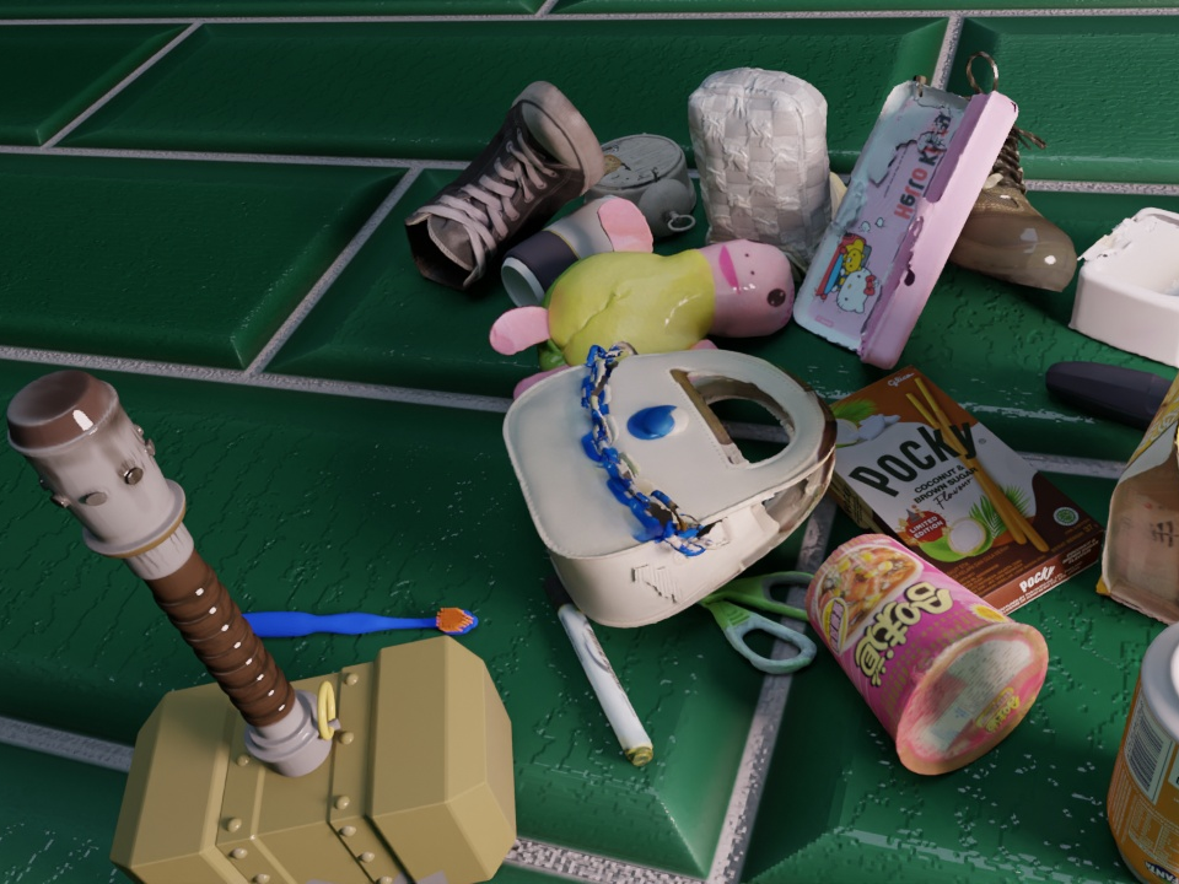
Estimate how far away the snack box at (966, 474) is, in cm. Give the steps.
Edge pixels: (833, 402), (1058, 587)
Actual size ≈ 18.6 cm
Size in pixels = √((1058 − 833)² + (587 − 402)²) = 291 px
Focal length ≈ 1130 px
Distance = focal length × actual size / size in pixels = 1130 × 18.6 / 291 = 72.2 cm
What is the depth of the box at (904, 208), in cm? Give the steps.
Edge pixels: (995, 88), (862, 362)
Actual size ≈ 22.1 cm
Size in pixels = √((995 − 862)² + (362 − 88)²) = 305 px
Distance = focal length × actual size / size in pixels = 1130 × 22.1 / 305 = 81.9 cm
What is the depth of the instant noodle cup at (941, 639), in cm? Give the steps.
Edge pixels: (854, 537), (993, 748)
Actual size ≈ 13.8 cm
Size in pixels = √((993 − 854)² + (748 − 537)²) = 253 px
Distance = focal length × actual size / size in pixels = 1130 × 13.8 / 253 = 61.6 cm
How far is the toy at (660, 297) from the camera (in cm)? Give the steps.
Edge pixels: (489, 339), (791, 264)
Actual size ≈ 23.4 cm
Size in pixels = √((791 − 489)² + (339 − 264)²) = 311 px
Distance = focal length × actual size / size in pixels = 1130 × 23.4 / 311 = 85.0 cm
